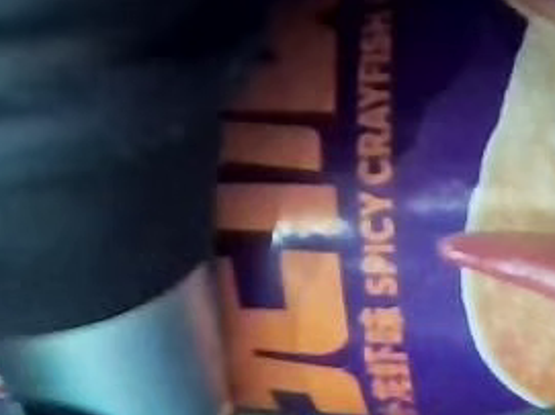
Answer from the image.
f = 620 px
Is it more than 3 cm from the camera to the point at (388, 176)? Yes
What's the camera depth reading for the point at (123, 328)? Seen from the camera, the point at (123, 328) lies at a depth of 6.8 cm.
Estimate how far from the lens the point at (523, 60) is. The point at (523, 60) sits 7.0 cm from the camera.
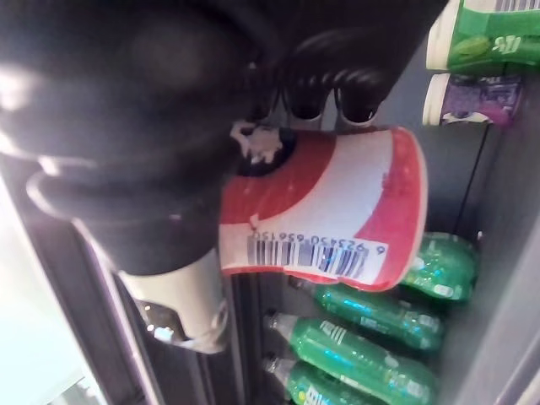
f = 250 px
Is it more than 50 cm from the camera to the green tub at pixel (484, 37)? No
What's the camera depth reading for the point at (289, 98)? Seen from the camera, the point at (289, 98) lies at a depth of 8.6 cm.
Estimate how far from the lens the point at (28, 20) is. The point at (28, 20) sits 3.3 cm from the camera.
